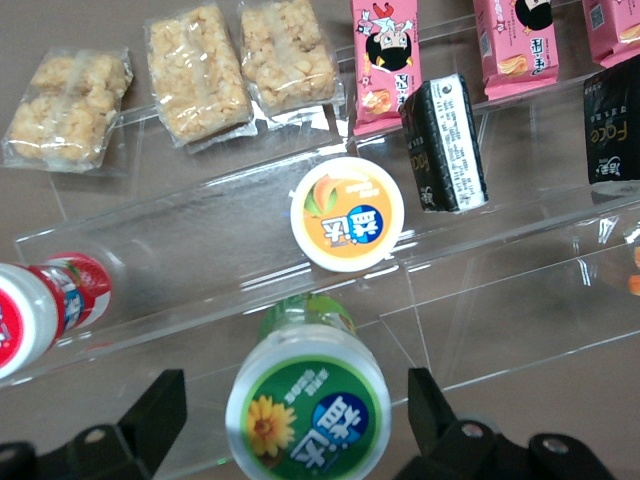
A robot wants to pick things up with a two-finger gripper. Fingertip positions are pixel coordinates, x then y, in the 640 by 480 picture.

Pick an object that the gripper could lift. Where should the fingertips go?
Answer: [[396, 180], [476, 116]]

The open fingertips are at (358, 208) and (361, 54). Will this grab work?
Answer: No

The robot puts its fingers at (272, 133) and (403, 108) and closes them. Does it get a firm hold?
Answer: No

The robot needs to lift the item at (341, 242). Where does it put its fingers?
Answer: [[336, 145], [344, 285]]

